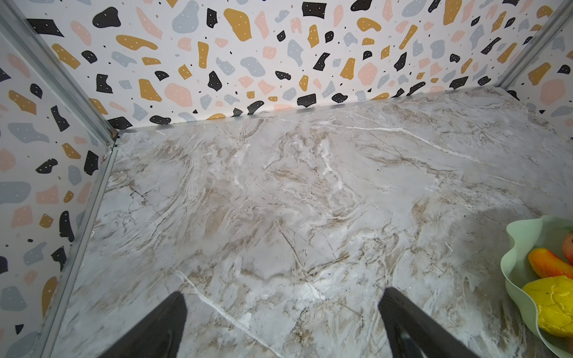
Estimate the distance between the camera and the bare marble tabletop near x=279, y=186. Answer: Looks like 415 mm.
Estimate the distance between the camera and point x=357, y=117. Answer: Looks like 540 mm.
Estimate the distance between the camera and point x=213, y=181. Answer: Looks like 419 mm.
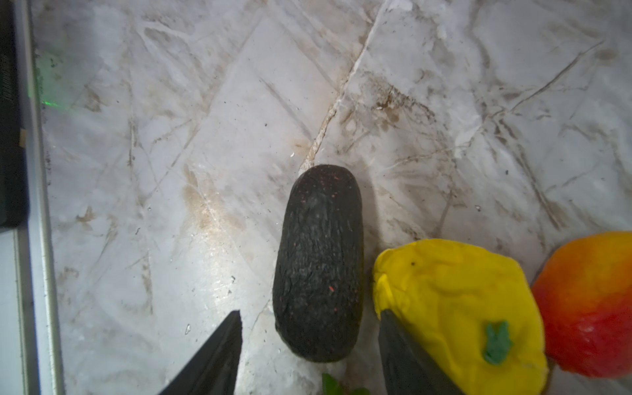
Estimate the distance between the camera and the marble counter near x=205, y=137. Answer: Looks like 157 mm.
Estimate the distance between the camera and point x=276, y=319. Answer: Looks like 108 mm.
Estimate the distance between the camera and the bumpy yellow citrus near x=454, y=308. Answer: Looks like 82 mm.
